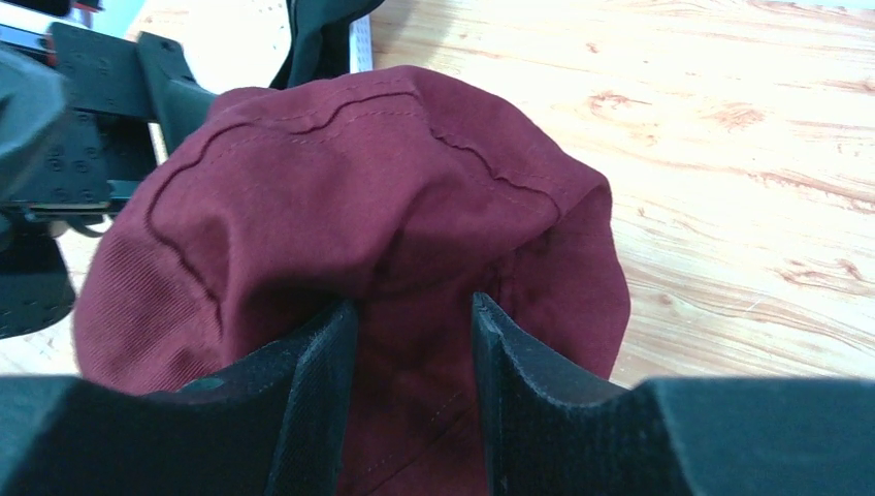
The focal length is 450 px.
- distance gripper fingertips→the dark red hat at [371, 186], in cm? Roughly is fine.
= 4
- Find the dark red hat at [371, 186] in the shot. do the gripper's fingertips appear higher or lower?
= lower
